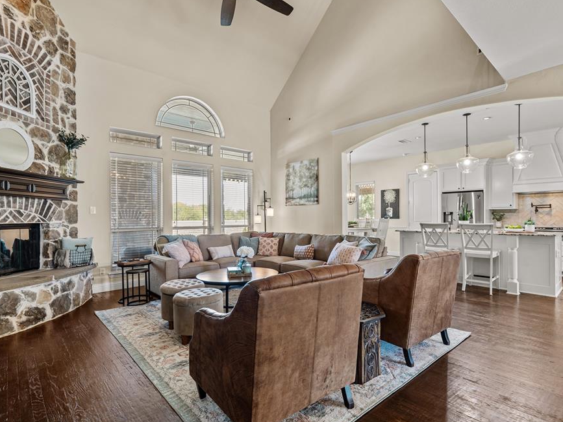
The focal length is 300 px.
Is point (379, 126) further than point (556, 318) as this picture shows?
Yes

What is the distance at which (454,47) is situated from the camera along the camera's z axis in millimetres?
4324

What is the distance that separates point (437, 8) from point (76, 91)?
5.81 meters

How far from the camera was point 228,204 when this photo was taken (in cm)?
683

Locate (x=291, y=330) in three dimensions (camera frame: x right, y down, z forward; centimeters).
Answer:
(5, 60, 148)

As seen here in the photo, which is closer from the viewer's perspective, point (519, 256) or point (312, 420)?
point (312, 420)

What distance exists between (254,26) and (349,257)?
4.83 meters

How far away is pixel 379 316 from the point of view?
2.21 m

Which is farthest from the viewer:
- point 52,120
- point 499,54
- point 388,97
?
point 388,97

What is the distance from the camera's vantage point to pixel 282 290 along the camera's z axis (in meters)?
1.39

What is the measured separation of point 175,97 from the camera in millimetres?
6034

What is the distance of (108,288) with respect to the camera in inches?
206

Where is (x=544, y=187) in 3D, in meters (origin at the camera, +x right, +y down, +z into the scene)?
(5.51, -0.48, 5.98)

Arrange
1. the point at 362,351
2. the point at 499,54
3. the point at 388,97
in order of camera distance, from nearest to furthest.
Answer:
the point at 362,351 → the point at 499,54 → the point at 388,97

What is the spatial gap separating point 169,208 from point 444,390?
528 cm

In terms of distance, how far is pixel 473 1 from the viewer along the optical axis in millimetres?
2553

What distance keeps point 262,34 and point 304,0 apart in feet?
3.31

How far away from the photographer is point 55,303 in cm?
380

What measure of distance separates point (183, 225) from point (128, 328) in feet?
9.84

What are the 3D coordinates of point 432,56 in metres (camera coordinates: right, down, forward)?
(2.38, -2.42, 4.59)

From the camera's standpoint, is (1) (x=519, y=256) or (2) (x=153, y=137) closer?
(1) (x=519, y=256)

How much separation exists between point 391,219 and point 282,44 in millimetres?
5707

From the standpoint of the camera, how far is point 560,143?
5769 mm
